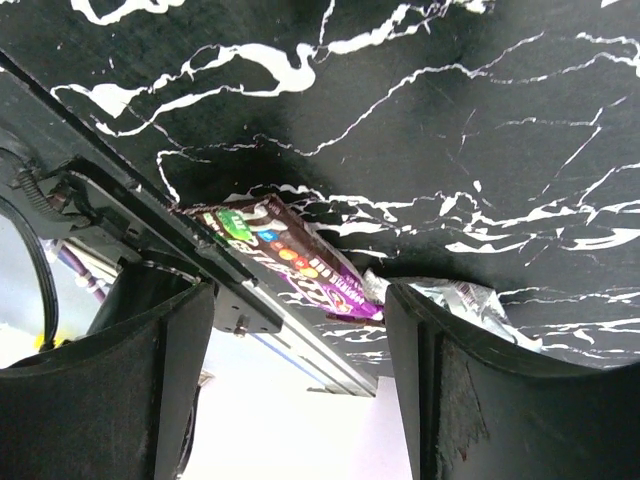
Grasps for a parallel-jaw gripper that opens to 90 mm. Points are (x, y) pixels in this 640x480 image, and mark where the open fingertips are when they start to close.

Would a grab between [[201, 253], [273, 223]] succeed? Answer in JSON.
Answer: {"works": false, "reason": "finger_hits_object"}

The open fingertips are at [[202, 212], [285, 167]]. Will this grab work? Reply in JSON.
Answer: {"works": false, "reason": "off_balance"}

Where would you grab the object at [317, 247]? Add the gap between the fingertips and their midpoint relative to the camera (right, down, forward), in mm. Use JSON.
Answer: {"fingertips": [[263, 265], [355, 225]], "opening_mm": 76, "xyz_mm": [-9, 2, 209]}

